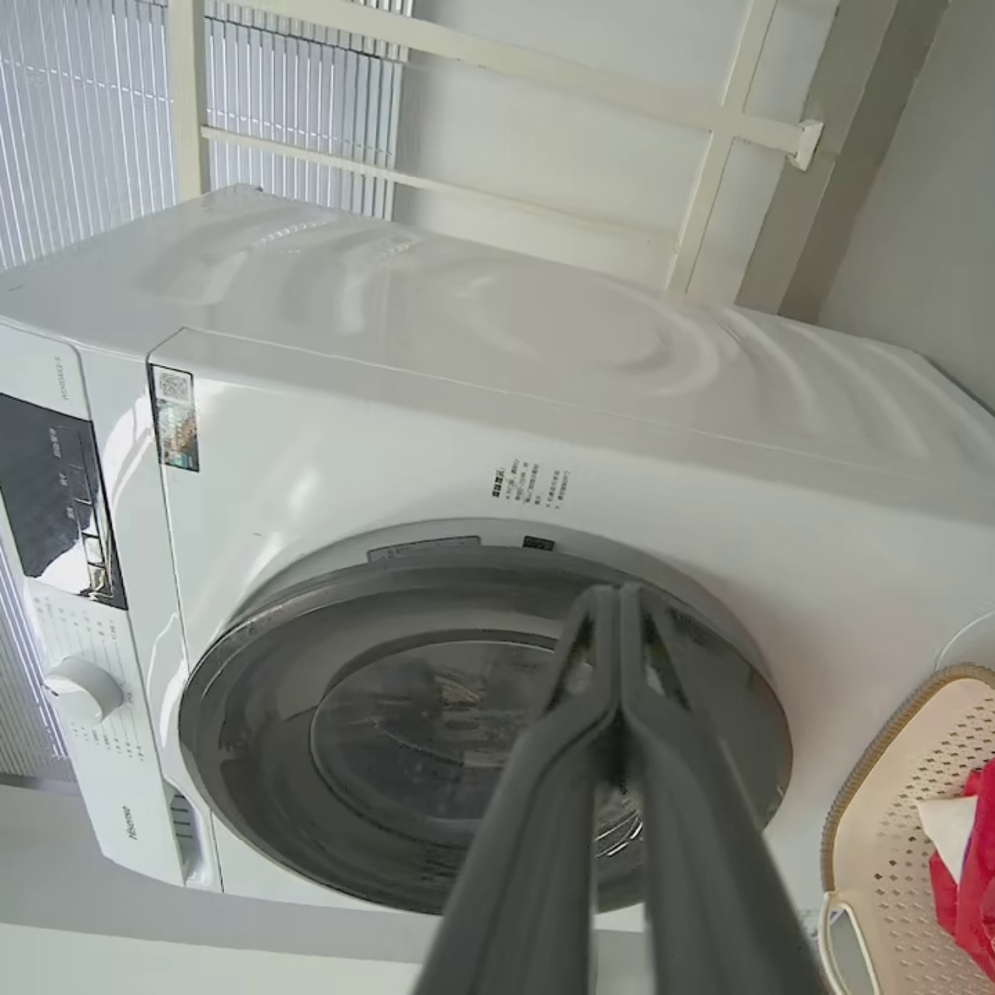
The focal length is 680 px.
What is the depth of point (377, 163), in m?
1.140
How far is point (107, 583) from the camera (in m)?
0.483
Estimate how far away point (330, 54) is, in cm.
105.6
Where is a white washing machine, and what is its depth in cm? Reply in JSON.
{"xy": [350, 430], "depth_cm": 40.6}
